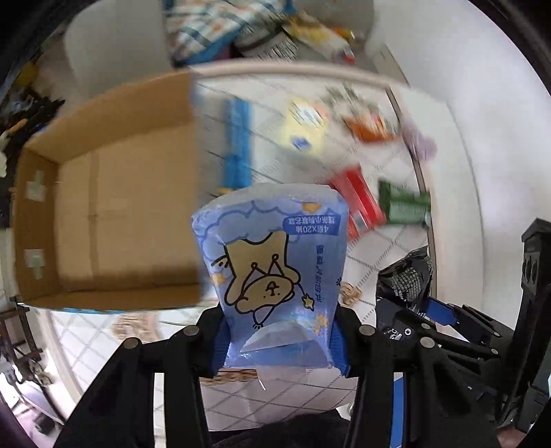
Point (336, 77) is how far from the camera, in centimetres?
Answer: About 32.4 centimetres.
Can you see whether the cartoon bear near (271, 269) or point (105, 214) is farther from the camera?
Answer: Point (105, 214).
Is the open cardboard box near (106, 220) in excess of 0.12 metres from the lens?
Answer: Yes.
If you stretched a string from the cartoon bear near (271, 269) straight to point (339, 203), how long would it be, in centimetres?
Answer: About 3.4 centimetres.
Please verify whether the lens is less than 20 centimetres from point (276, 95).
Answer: No.
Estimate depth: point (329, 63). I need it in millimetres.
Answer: About 650 millimetres.
